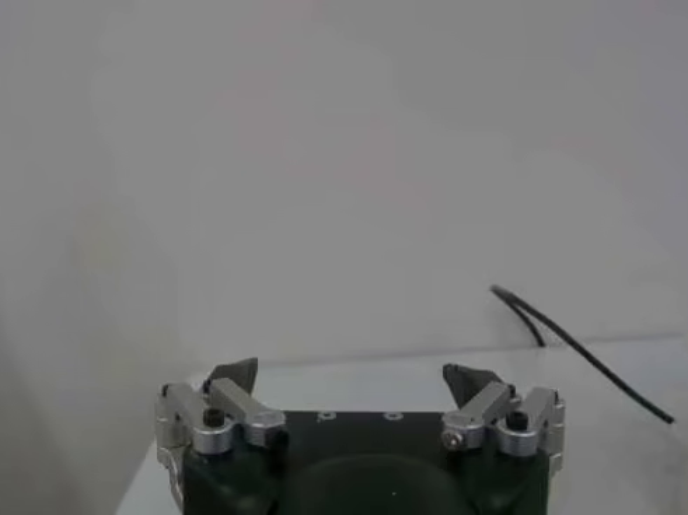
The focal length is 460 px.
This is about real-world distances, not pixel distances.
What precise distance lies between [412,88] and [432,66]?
29 millimetres

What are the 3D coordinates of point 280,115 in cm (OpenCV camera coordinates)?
(-6.8, -15.2, 49.2)

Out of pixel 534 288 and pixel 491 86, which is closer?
pixel 491 86

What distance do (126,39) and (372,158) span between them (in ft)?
0.924

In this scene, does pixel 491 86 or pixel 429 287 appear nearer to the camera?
pixel 491 86

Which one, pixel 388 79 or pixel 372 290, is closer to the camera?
pixel 388 79

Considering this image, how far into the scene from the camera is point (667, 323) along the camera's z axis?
60.2cm

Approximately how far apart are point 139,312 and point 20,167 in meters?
0.207

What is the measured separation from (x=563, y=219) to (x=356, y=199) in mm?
244

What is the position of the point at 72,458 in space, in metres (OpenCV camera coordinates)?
(-0.364, 0.269, 0.597)

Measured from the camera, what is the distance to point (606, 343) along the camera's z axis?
23.58 inches

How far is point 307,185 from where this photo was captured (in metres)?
0.517

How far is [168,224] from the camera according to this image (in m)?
0.521

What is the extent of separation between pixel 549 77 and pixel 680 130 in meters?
0.161

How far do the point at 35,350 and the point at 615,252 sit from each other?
71.8cm

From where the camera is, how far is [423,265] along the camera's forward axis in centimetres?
55.2

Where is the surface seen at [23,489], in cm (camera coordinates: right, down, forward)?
(-44.0, 31.7, 60.7)

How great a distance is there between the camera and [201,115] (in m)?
0.487

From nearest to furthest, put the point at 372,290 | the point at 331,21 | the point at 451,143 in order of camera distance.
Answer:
the point at 331,21, the point at 451,143, the point at 372,290

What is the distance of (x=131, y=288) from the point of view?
0.539 metres

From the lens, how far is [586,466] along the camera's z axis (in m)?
0.404

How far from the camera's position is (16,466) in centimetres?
59.6

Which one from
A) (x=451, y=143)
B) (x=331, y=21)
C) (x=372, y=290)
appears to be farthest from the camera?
(x=372, y=290)
